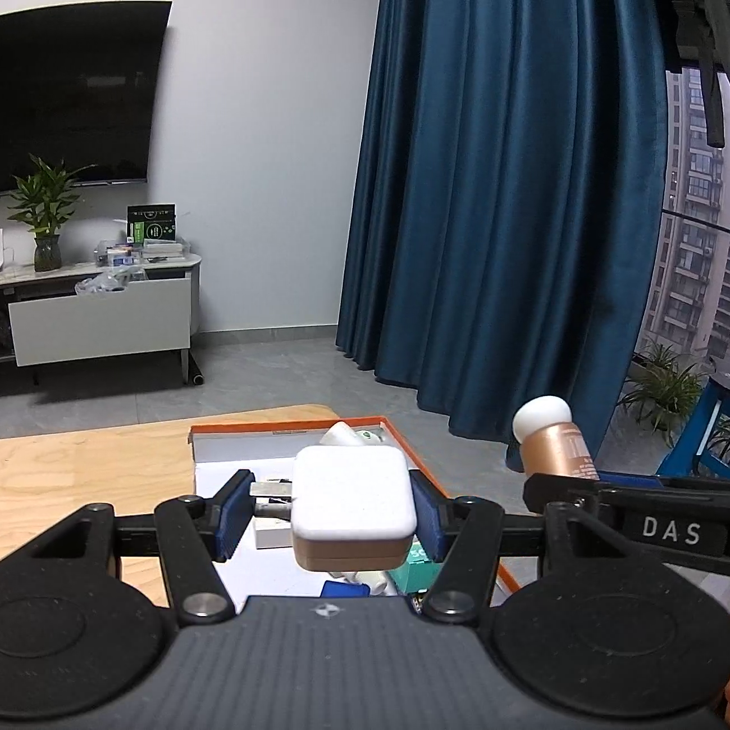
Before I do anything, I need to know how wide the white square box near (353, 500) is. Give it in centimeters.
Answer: ~3.8cm
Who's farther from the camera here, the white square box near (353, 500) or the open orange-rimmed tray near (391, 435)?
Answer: the open orange-rimmed tray
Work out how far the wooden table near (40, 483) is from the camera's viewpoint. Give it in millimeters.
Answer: ~369mm
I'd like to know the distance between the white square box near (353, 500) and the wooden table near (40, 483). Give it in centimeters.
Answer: ~40.8cm
